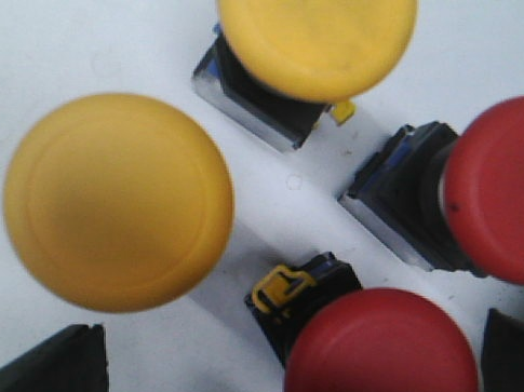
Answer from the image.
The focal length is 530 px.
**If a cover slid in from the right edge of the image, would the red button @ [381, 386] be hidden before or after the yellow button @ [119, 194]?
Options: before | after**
before

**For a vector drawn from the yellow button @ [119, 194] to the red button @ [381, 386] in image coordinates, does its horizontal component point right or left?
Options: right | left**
right

